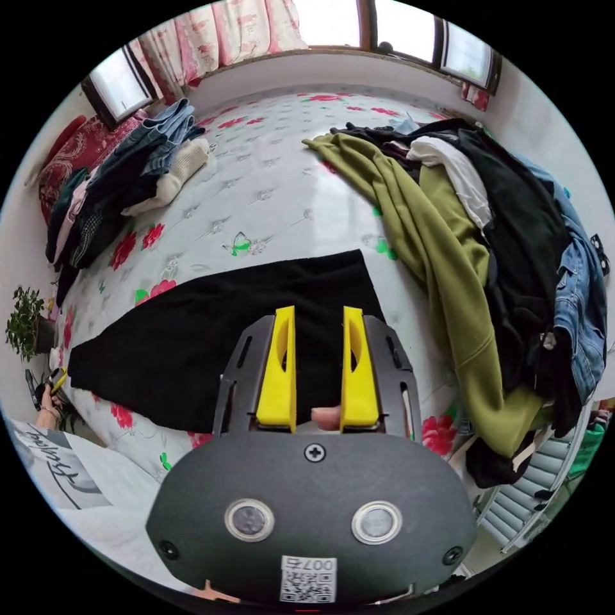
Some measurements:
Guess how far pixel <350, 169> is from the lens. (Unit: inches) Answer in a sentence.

Looking through the camera, pixel <350, 169> is about 11.5 inches away.

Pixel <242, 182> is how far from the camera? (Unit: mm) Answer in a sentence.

Relative to the camera, pixel <242, 182> sits at a depth of 320 millimetres.

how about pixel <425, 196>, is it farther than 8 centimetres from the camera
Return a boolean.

True

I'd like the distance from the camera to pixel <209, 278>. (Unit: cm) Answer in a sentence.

Pixel <209, 278> sits 25.1 centimetres from the camera.

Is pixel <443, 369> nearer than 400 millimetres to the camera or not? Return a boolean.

True

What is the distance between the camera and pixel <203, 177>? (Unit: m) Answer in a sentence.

From where the picture was taken, pixel <203, 177> is about 0.354 metres away.

